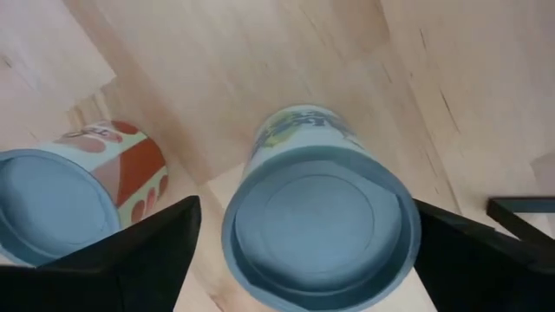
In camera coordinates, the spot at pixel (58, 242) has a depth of 131mm.
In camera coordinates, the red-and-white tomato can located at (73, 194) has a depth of 123mm.
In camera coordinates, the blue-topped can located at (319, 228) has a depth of 96mm.
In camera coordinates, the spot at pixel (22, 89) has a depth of 160mm.
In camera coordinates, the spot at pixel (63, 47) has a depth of 152mm.
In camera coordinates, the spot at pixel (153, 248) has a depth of 73mm.
